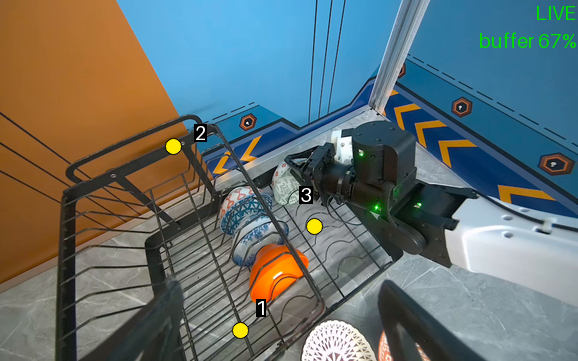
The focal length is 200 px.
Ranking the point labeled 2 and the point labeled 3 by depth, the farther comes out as the point labeled 3.
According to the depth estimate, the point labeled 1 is 0.37 meters from the camera.
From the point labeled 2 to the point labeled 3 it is 0.31 meters.
